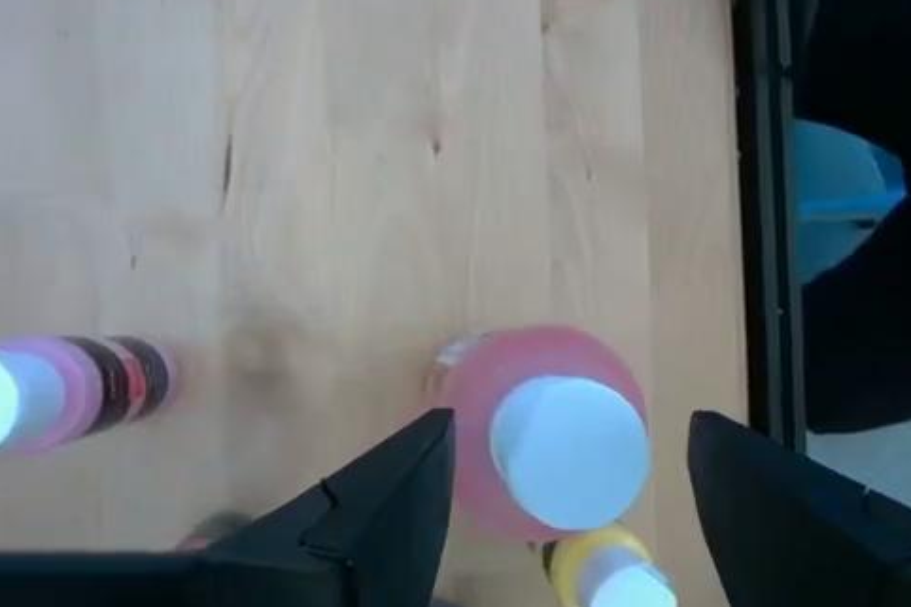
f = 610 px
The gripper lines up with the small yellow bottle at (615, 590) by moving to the right.
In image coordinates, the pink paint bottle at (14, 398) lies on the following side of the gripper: left.
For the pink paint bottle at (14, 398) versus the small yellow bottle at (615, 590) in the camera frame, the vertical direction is up.
